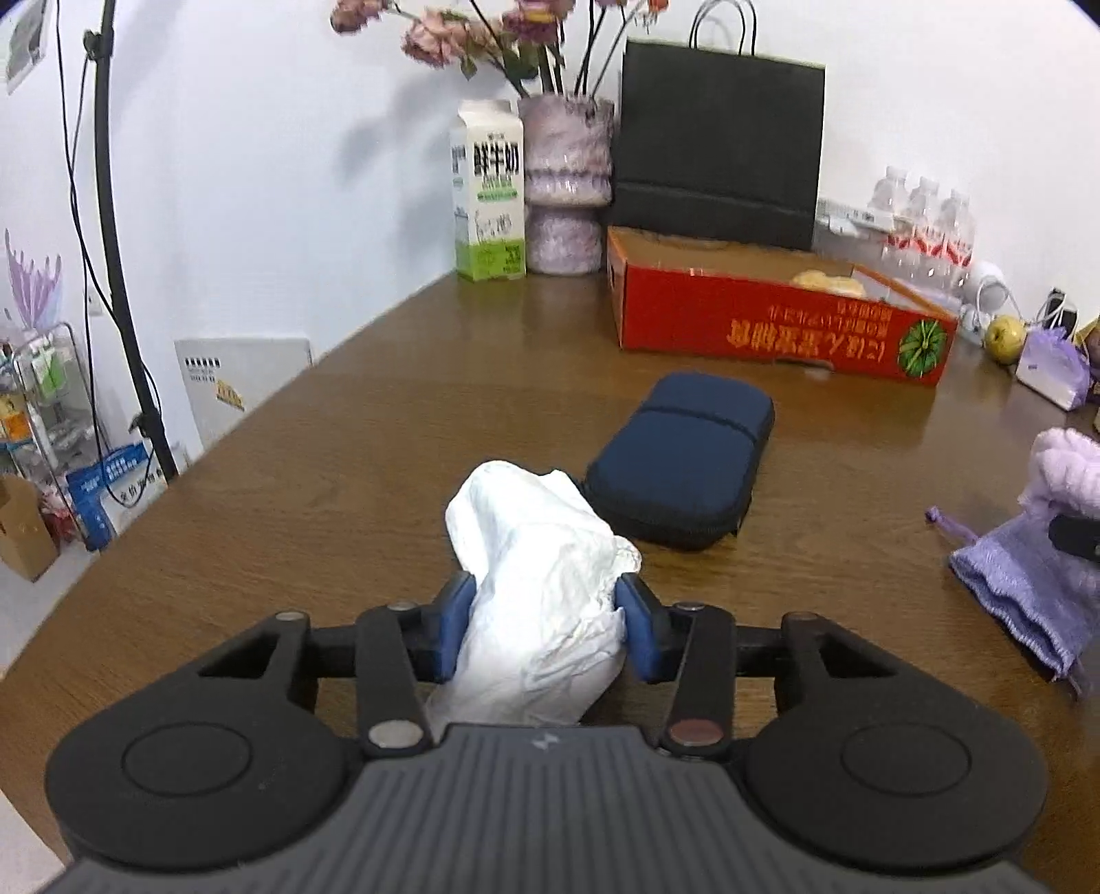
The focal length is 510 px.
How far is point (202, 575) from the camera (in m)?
0.187
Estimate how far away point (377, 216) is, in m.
0.748
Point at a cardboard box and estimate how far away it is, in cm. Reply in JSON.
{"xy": [685, 296], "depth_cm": 37.1}
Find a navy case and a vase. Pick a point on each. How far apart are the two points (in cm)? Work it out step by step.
Navy case: at (674, 479), depth ≈ 20.7 cm
Vase: at (567, 131), depth ≈ 52.6 cm
Difference in the image plane ≈ 40.3 cm
Depth difference = 52.6 - 20.7 = 31.9 cm
Straight-line distance = √(difference in the image plane² + depth difference²) = √(40.3² + 31.9²) = 51.4 cm
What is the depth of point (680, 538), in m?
0.203
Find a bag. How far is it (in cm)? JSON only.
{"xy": [716, 150], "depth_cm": 51.5}
